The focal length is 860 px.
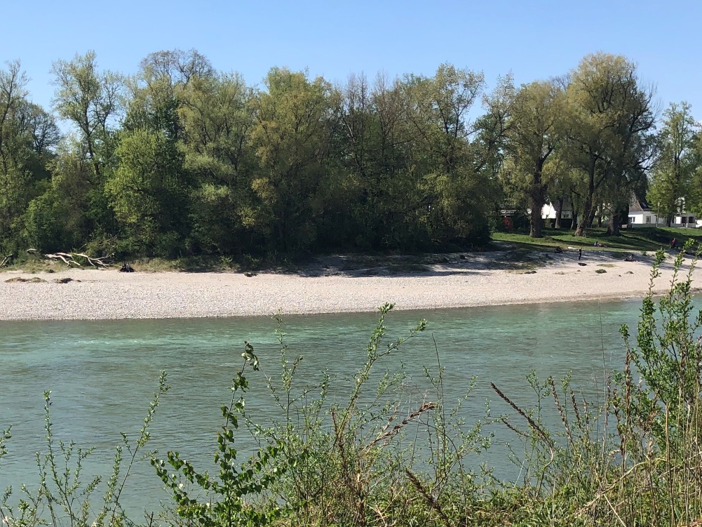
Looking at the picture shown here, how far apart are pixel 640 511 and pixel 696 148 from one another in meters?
62.7

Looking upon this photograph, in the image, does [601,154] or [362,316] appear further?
[601,154]

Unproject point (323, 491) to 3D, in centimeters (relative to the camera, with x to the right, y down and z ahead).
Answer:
(-15, 126, 473)

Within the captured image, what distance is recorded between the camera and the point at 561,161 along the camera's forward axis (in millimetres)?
49653

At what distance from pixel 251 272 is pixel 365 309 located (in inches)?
399

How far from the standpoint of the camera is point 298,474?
499 cm

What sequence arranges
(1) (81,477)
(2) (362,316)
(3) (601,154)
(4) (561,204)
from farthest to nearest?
1. (4) (561,204)
2. (3) (601,154)
3. (2) (362,316)
4. (1) (81,477)

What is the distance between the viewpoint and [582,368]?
50.3 feet

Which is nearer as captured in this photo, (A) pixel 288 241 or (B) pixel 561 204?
(A) pixel 288 241

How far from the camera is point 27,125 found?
4330 centimetres

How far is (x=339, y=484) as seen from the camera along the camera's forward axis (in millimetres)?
4877

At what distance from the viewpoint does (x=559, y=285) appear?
3333 cm

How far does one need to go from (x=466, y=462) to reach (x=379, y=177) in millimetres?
34840

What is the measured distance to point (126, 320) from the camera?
2459 centimetres

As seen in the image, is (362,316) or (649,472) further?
(362,316)

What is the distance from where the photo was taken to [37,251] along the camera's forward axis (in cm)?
3778

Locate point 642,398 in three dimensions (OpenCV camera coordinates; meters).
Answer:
(1.95, 0.91, 5.84)

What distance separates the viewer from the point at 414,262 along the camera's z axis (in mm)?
39577

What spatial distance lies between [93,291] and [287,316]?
26.4 ft

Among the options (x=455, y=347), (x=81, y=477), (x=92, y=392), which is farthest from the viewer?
(x=455, y=347)

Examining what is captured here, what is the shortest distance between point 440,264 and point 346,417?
35033 mm

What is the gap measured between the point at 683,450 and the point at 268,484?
2.28 meters

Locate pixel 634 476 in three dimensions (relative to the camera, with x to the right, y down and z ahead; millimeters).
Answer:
(1608, 1209, 4956)
